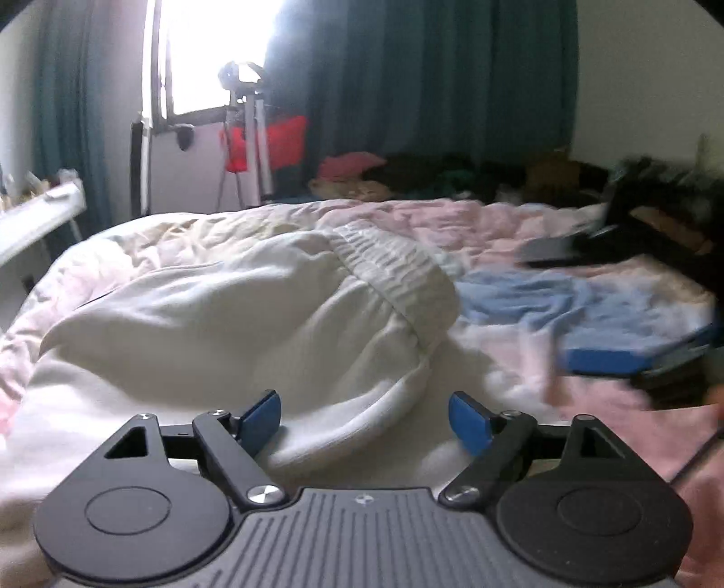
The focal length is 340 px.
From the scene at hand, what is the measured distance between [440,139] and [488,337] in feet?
4.99

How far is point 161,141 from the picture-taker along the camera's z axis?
1.31 meters

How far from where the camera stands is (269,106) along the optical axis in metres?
1.16

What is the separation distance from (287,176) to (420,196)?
25.30 inches

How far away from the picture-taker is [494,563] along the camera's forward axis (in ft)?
0.13

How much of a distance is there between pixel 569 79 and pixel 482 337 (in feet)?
6.71

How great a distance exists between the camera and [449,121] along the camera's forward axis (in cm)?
145.1

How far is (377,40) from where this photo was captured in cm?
119.1

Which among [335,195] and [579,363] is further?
[335,195]

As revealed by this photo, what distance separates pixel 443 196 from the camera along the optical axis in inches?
46.77

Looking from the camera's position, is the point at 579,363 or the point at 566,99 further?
the point at 566,99

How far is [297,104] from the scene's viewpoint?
4.275 feet

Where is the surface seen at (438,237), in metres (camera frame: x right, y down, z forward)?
(0.109, -0.116, 0.489)

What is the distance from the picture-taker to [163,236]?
465mm

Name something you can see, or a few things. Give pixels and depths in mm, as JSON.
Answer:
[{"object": "bed", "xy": [521, 226], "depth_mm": 565}]

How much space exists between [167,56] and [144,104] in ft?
0.99

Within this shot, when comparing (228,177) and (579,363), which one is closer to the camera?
(579,363)

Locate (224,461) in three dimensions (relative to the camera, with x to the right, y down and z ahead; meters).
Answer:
(-0.034, 0.035, 0.072)
